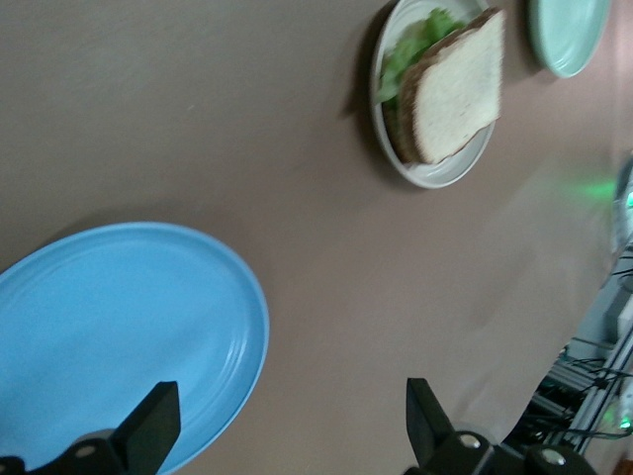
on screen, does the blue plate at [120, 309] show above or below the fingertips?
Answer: above
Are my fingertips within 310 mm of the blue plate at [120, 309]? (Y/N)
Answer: Y
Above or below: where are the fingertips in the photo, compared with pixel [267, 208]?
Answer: below
